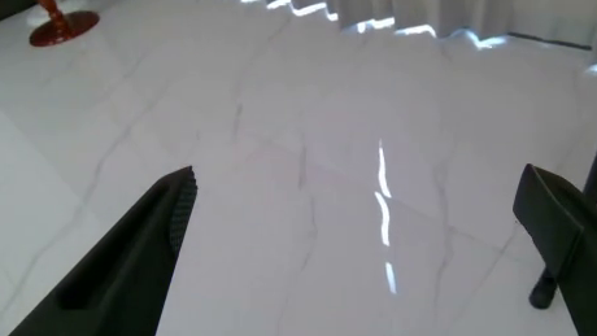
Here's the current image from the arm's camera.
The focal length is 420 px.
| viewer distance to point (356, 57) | 1.65 m |
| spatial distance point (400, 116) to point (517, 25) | 0.61 m |
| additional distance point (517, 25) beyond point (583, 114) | 0.32 m |
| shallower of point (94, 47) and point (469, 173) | Point (469, 173) |
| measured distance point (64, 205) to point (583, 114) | 1.59 m |
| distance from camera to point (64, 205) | 1.34 m |
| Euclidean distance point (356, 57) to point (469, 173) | 0.73 m |
